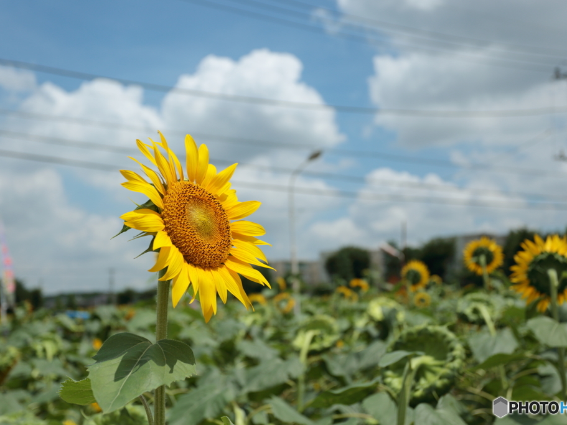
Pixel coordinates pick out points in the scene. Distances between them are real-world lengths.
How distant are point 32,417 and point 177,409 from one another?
2.55 feet

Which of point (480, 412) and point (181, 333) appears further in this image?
point (181, 333)

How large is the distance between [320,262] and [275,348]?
53922 millimetres

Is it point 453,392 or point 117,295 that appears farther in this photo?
point 117,295

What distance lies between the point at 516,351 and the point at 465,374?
1.09 feet

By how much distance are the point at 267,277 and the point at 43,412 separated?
22609 millimetres

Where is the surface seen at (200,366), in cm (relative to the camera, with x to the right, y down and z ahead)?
(-54, 100, 300)

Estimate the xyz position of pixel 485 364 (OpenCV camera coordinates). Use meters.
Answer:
(0.93, 0.70, 2.13)

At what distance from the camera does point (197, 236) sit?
1163 millimetres

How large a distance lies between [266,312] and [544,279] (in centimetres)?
310

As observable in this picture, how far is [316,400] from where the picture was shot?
1.92m

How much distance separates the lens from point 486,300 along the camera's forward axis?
140 inches

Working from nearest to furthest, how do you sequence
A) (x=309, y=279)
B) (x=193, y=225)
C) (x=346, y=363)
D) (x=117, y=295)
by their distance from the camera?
(x=193, y=225)
(x=346, y=363)
(x=117, y=295)
(x=309, y=279)

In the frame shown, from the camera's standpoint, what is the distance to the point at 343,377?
2518 mm

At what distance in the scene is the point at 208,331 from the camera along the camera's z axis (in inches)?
160

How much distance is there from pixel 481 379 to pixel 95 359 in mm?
3260

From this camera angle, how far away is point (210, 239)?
1.20 metres

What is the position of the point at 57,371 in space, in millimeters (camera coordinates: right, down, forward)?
(-1422, 999, 2917)

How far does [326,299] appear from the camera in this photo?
1153cm

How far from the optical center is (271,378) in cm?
227

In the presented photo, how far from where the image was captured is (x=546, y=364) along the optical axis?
2714mm

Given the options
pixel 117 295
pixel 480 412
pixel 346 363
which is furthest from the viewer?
pixel 117 295

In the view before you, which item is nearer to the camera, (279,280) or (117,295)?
(279,280)
